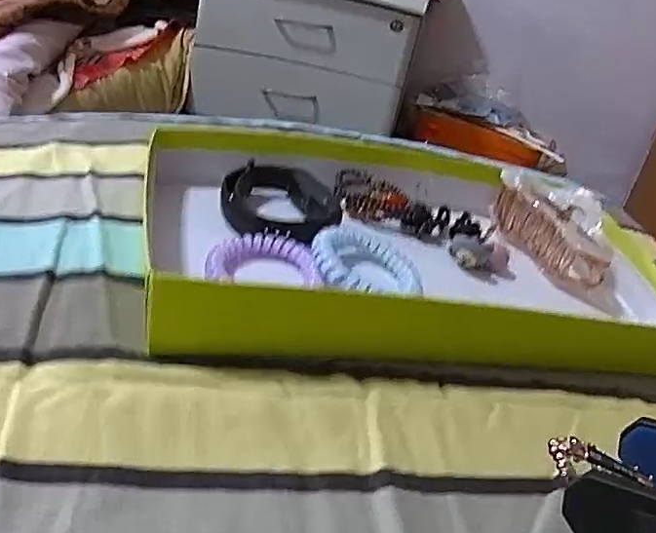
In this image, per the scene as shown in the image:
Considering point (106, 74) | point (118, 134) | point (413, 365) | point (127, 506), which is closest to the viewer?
point (127, 506)

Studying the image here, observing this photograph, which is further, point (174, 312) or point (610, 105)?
point (610, 105)

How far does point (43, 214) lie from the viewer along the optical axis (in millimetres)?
275

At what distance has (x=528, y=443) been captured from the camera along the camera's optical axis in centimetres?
21.2

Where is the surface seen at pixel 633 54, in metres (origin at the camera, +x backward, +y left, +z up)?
(-1.304, -0.747, 0.580)

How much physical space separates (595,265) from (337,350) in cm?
17.3

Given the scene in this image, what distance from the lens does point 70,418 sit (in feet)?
0.566

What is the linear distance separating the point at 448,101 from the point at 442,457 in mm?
1289

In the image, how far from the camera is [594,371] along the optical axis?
264mm

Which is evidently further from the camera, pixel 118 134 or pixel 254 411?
pixel 118 134

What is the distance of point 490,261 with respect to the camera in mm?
309

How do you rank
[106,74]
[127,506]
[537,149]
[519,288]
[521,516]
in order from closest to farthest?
[127,506] → [521,516] → [519,288] → [106,74] → [537,149]

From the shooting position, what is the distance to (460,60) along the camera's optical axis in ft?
4.595

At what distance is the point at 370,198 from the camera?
1.053 feet

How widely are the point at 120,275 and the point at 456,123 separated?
1.141m

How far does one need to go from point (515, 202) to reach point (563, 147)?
125.2cm

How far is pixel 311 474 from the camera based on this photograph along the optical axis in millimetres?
176

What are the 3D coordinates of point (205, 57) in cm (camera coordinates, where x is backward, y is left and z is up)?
(-106.3, 21.4, 40.3)

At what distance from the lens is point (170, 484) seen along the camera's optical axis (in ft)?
0.528

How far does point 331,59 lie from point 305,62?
0.047 meters

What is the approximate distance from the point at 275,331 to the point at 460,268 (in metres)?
0.133

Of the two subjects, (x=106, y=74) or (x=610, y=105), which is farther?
(x=610, y=105)

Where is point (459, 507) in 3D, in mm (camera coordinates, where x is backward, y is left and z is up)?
(-178, -44, -75)
